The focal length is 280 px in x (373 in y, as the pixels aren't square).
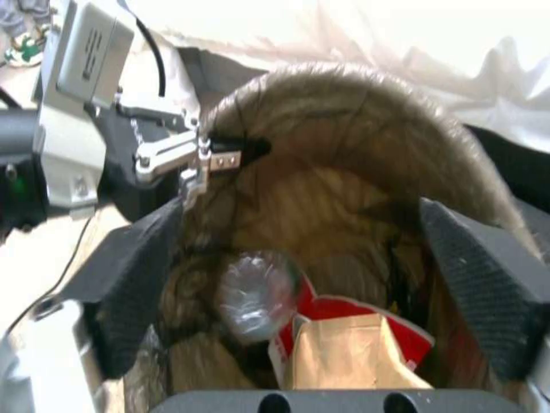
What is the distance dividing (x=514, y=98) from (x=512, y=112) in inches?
0.42

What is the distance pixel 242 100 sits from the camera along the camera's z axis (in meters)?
0.227

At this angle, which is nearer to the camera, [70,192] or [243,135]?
[70,192]

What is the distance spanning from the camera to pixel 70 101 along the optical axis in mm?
176

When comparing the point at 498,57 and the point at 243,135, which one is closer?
the point at 243,135

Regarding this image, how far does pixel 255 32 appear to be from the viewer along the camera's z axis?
63.7 cm

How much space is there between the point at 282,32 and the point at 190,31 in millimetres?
398

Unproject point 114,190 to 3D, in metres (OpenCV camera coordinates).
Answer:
(-0.117, -0.008, 0.200)

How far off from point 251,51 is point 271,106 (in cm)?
50.5

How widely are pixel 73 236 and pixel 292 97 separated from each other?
0.916 m

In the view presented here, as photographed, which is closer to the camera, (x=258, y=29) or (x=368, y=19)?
(x=368, y=19)

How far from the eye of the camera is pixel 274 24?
0.582 meters

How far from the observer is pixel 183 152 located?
0.216 meters

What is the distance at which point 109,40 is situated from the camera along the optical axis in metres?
0.174

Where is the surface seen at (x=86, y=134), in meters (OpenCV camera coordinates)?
(-0.125, -0.035, 0.182)

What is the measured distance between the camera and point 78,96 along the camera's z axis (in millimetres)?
177

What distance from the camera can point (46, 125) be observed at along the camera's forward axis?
0.164 m
